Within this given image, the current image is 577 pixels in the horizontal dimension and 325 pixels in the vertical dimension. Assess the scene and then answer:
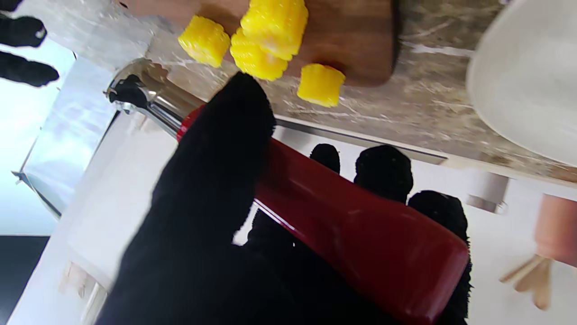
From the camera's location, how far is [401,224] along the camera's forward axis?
3.22 inches

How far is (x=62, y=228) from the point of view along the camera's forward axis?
95.5 centimetres

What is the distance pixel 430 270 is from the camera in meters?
0.076

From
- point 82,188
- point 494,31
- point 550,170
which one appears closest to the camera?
point 494,31

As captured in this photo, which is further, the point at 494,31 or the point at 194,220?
the point at 494,31

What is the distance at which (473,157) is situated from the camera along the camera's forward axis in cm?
37.8

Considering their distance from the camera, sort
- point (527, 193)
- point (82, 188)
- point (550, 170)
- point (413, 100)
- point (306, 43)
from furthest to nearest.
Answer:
point (82, 188), point (527, 193), point (550, 170), point (413, 100), point (306, 43)

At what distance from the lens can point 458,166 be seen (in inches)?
17.38

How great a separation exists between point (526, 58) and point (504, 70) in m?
0.013

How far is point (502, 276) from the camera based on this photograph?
372 millimetres

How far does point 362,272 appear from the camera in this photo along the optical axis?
0.081 meters

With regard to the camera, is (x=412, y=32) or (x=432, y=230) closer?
(x=432, y=230)

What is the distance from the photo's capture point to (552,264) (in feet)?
1.150

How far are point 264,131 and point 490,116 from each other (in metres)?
0.199

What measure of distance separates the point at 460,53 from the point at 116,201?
1.012 meters

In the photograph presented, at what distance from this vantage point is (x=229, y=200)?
69 millimetres

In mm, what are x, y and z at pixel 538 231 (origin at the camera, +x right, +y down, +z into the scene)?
(379, 100, 371)

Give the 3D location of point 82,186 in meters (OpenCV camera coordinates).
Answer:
(-0.848, 0.080, 0.987)

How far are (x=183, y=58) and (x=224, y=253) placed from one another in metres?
0.464

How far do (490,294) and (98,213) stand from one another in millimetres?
1112

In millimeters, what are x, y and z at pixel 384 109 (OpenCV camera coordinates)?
(125, -77, 332)

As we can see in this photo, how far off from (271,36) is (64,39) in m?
0.708

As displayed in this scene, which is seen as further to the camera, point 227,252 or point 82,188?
point 82,188
